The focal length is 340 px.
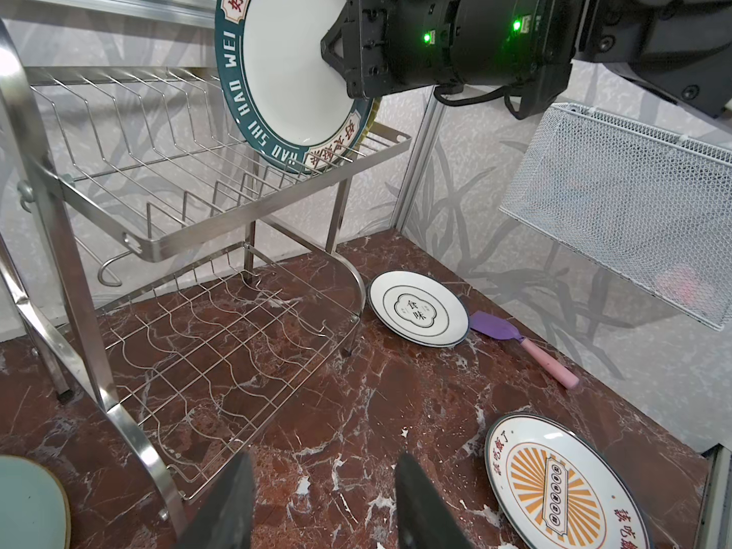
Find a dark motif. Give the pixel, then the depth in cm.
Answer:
(418, 308), 70.0 cm

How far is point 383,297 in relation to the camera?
2.262 feet

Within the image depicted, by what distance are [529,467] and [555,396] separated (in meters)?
0.173

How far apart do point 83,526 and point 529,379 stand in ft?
2.141

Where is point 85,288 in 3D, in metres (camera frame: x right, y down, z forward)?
(-0.170, 0.008, 0.190)

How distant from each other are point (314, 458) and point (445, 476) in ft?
0.567

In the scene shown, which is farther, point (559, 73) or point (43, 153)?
point (559, 73)

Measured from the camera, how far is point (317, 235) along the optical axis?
80.6 cm

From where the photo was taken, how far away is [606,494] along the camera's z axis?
0.490m

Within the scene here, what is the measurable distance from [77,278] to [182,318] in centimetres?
36.8

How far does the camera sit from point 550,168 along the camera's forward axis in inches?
25.51

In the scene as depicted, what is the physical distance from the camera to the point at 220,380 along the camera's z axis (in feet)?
1.513

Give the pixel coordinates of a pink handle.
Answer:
(534, 350)

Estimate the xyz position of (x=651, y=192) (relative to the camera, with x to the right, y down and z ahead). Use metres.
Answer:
(0.435, -0.118, 0.581)

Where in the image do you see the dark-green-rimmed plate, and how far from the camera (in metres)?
(286,64), 0.303 metres

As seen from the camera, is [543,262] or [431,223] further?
[431,223]

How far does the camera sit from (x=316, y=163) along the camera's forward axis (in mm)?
347

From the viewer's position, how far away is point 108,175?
17.30 inches

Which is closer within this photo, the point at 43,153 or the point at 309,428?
the point at 43,153

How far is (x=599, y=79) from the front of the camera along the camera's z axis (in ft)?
2.078
